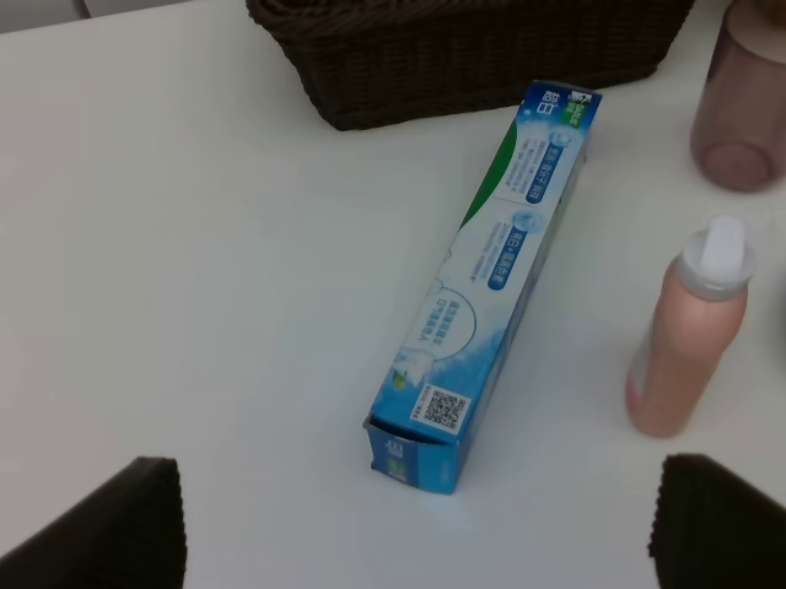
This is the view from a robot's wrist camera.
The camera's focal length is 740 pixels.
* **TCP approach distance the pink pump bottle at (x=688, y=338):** 16.6 centimetres
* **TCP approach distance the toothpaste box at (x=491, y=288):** 22.1 centimetres
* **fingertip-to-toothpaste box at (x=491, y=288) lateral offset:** 4.1 centimetres right
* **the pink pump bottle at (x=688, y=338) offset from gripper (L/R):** 11.2 centimetres right
